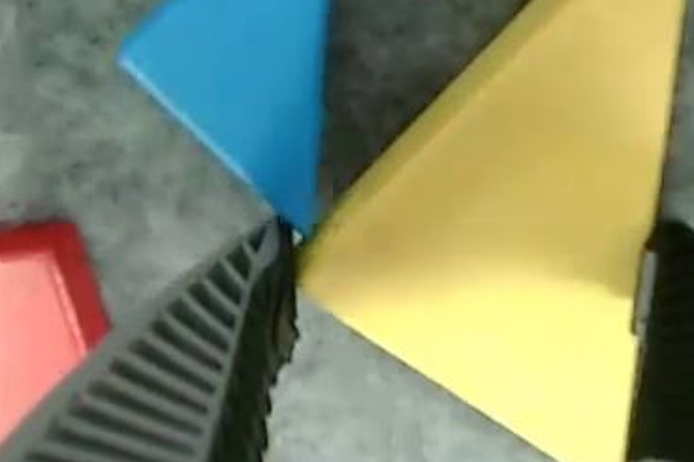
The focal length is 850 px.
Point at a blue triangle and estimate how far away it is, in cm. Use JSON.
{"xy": [243, 59], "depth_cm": 9.9}
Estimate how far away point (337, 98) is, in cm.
10.8
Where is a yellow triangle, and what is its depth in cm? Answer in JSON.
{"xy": [527, 226], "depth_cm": 11.0}
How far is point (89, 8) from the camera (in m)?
0.103
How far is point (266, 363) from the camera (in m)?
0.100
